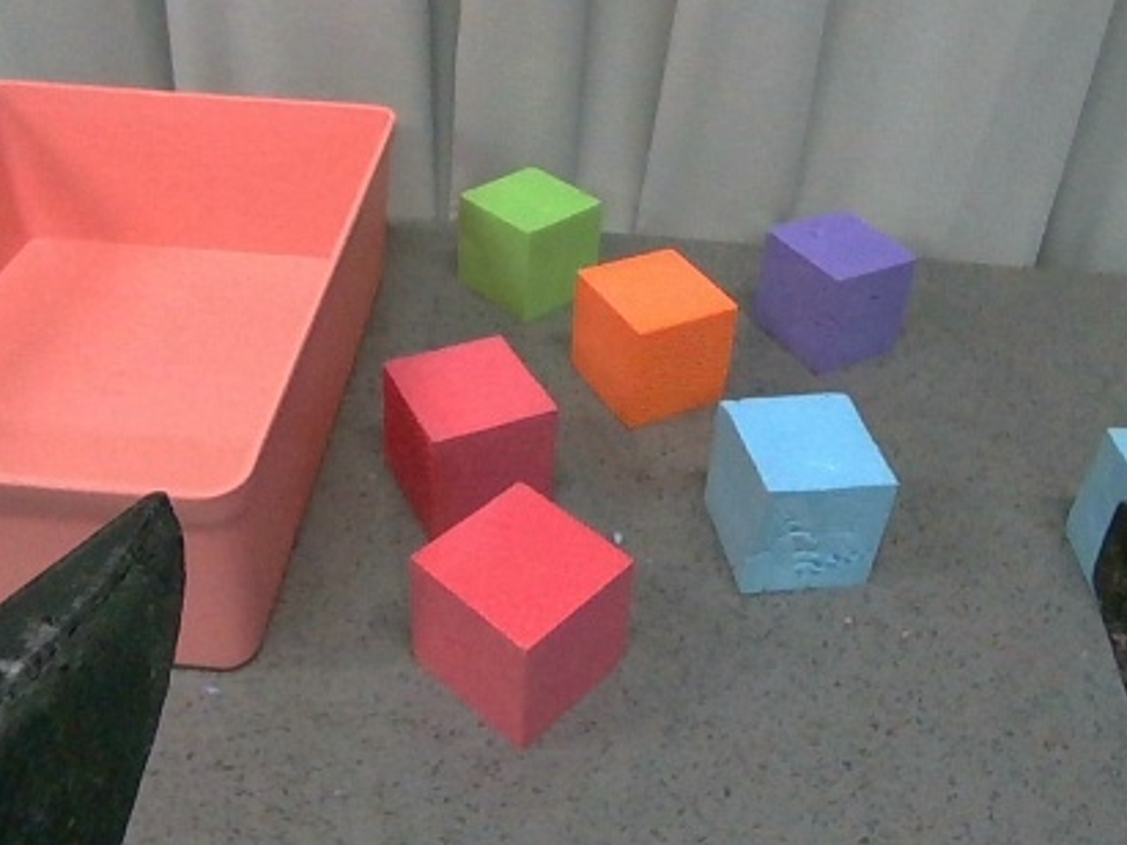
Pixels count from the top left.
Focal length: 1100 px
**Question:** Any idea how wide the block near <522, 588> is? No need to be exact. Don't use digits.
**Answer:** eighty millimetres

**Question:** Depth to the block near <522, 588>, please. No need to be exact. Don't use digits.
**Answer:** three hundred eighty-nine millimetres

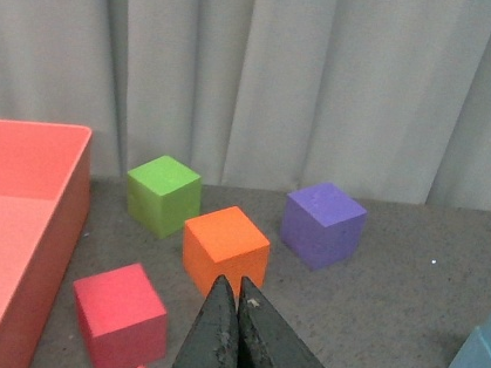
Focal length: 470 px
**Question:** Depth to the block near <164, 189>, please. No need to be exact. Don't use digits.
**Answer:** five hundred two millimetres

